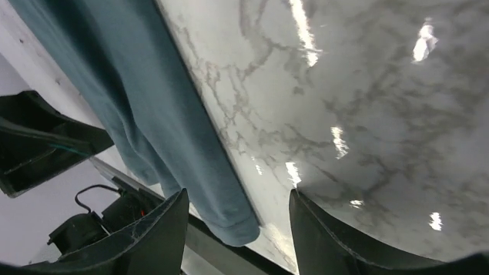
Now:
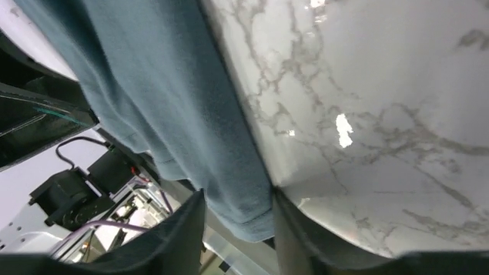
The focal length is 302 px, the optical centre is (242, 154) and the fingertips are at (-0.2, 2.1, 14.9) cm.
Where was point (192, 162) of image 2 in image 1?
[188, 183]
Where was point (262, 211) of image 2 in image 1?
[242, 218]
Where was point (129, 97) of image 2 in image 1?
[145, 136]
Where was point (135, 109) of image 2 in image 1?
[148, 145]
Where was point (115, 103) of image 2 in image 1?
[135, 143]
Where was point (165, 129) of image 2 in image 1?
[170, 157]
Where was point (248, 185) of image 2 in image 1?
[228, 194]
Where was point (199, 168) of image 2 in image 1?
[194, 186]
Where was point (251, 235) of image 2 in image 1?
[235, 239]
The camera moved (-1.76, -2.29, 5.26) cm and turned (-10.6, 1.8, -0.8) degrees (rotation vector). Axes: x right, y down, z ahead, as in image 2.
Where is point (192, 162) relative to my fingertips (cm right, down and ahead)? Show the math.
In image 1: (188, 183)
Lens distortion: small
With the camera's turn undone = (188, 183) rotated by (10.6, -1.8, 0.8) degrees = (178, 126)
Parallax in y = 126 − 162 = -36 px
Pixels from centre = 126 − 154 = -28 px
Depth = (focal length × move down − pixels from centre × move ahead) ÷ parallax = (302 × (-2.29) − (-28) × 5.26) ÷ (-36) = (-691.58 − (-147.28)) ÷ (-36) = -544.3 ÷ (-36) = 15.1 cm
Right of the camera = (x − centre x) × depth ÷ focal length = (192 − 242) × 15.1 ÷ 302 = -2.5 cm
Down from the camera = (y − centre y) × depth ÷ focal length = (162 − 154) × 15.1 ÷ 302 = 0.4 cm
From the fingertips = (right, down, depth) − fingertips = (-2.5, 0.4, 15.1) − (-0.2, 2.1, 14.9) = (-2.3, -1.7, 0.2) cm
Would closing now pinch that exact spot? maybe
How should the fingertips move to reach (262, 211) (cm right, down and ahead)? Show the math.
In image 1: (242, 218)
Lens distortion: small
With the camera's turn undone = (242, 218) rotated by (10.6, -1.8, 0.8) degrees = (232, 161)
Parallax in y = 161 − 211 = -50 px
Pixels from centre = 161 − 154 = 7 px
Depth = (focal length × move down − pixels from centre × move ahead) ÷ parallax = (302 × (-2.29) − 7 × 5.26) ÷ (-50) = (-691.58 − 36.82) ÷ (-50) = -728.4 ÷ (-50) = 14.6 cm
Right of the camera = (x − centre x) × depth ÷ focal length = (262 − 242) × 14.6 ÷ 302 = 1.0 cm
Down from the camera = (y − centre y) × depth ÷ focal length = (211 − 154) × 14.6 ÷ 302 = 2.8 cm
From the fingertips = (right, down, depth) − fingertips = (1.0, 2.8, 14.6) − (-0.2, 2.1, 14.9) = (1.2, 0.7, -0.3) cm
Would closing now pinch that exact spot? yes
